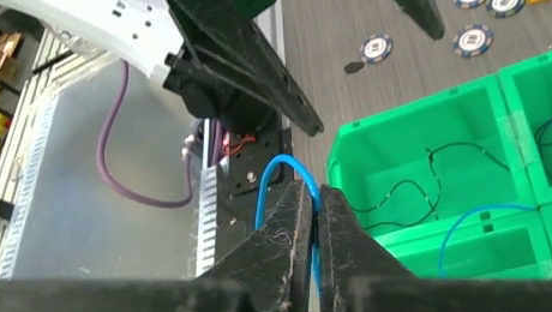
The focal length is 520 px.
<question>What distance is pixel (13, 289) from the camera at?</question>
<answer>3.6 centimetres</answer>
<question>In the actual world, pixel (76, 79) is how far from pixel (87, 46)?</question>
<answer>6.6 centimetres</answer>
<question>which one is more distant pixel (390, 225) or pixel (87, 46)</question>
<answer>pixel (87, 46)</answer>
